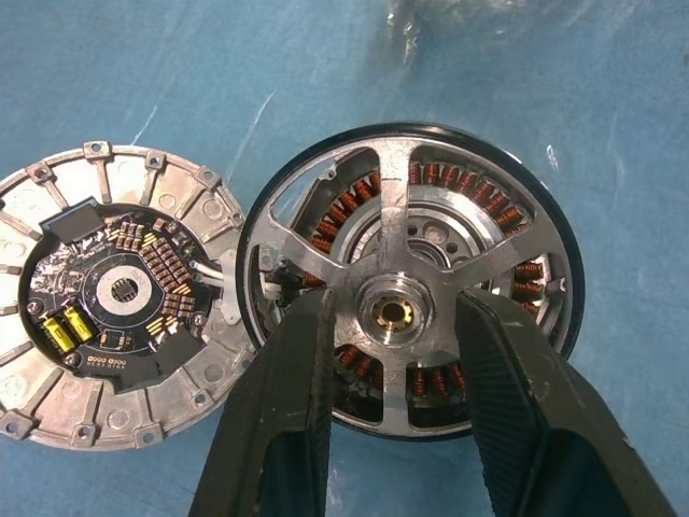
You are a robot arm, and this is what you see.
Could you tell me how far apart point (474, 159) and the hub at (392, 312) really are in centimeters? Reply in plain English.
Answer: My estimate is 4 centimeters.
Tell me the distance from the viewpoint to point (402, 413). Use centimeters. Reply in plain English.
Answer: Its depth is about 11 centimeters.
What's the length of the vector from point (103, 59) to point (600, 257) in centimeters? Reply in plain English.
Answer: Around 28 centimeters.
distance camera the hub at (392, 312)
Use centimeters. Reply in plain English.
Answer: Depth: 11 centimeters.
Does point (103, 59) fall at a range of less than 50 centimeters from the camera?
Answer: yep
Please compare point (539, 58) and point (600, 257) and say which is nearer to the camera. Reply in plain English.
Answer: Point (600, 257) is nearer the lens.
